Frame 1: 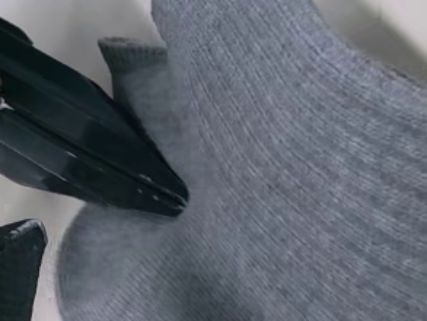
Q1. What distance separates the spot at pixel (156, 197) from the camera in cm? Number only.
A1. 12.9

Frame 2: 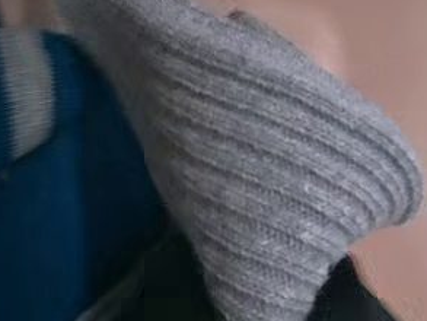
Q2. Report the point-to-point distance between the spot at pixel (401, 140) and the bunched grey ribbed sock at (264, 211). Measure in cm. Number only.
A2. 2.1

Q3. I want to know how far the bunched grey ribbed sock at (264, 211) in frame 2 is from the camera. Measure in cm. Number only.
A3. 6.3

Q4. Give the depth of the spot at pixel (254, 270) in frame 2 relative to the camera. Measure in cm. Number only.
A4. 6.2

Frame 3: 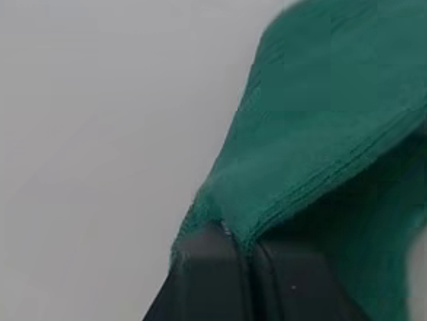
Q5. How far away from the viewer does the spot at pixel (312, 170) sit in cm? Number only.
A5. 9.7

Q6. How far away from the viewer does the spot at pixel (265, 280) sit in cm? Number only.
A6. 7.3

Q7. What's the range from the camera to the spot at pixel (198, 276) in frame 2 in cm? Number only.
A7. 6.5

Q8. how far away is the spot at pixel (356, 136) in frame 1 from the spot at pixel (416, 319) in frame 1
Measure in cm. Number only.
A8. 2.6

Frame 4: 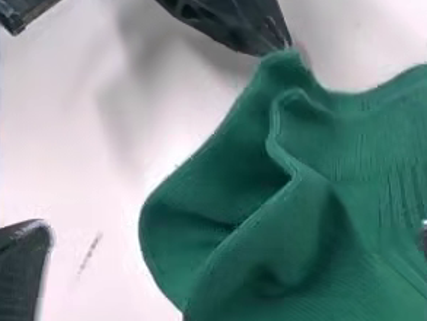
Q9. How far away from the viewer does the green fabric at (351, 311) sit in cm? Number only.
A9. 15.4

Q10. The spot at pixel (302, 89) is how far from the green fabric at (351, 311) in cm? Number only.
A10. 7.5

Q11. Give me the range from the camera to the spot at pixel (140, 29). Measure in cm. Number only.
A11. 30.6

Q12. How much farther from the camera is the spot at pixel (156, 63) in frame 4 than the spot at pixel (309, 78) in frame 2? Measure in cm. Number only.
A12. 22.2

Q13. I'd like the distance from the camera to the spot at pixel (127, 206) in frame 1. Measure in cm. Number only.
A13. 13.2

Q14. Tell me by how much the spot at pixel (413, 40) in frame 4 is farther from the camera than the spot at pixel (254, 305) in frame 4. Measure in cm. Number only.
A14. 7.2

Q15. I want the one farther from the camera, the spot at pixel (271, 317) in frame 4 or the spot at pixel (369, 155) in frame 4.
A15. spot at pixel (369, 155) in frame 4

